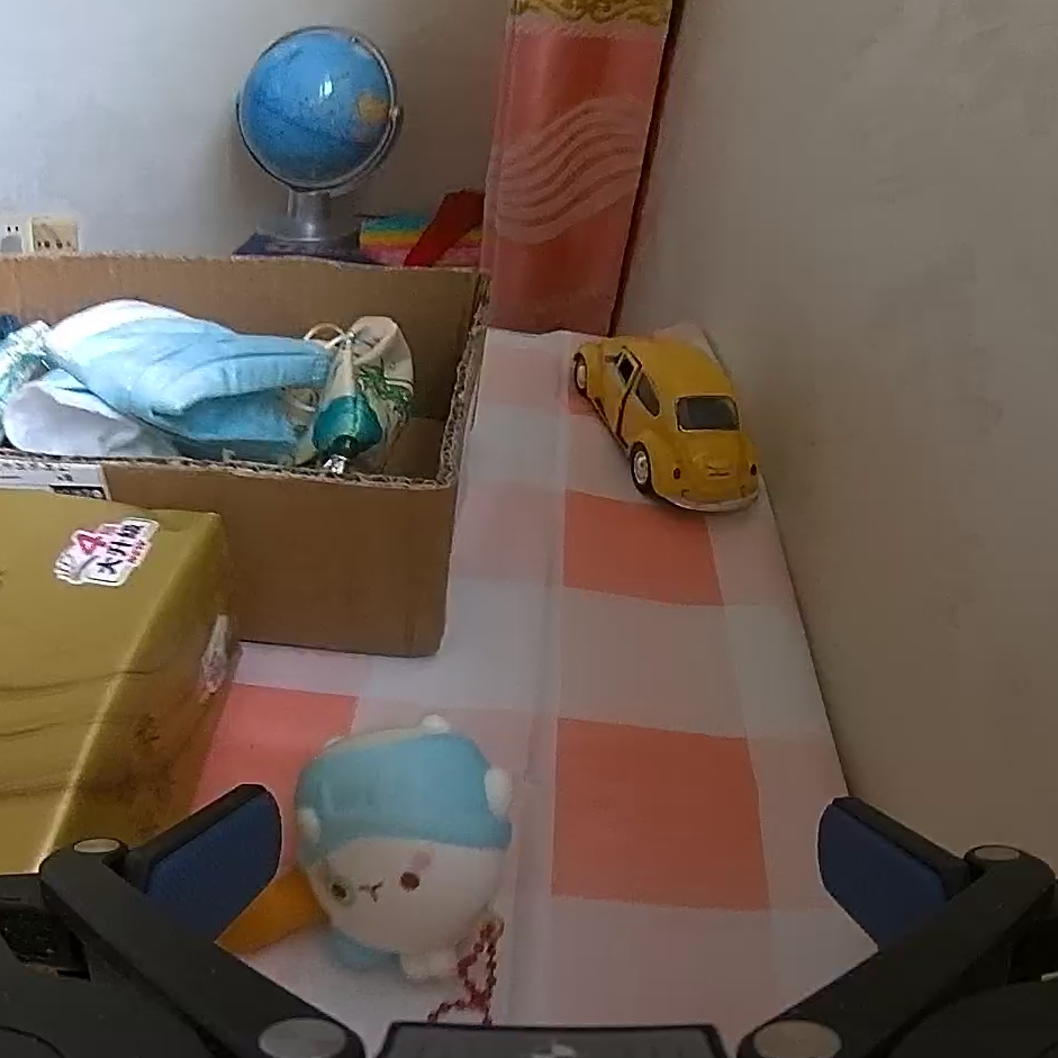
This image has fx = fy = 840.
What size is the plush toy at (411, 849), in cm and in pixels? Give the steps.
Actual size ≈ 4.4 cm
Edges: (297, 855), (512, 845)
Size in pixels = √((512 − 297)² + (855 − 845)²) = 215 px
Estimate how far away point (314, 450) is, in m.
0.238
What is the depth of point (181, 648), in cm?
17.6
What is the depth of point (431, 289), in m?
0.293
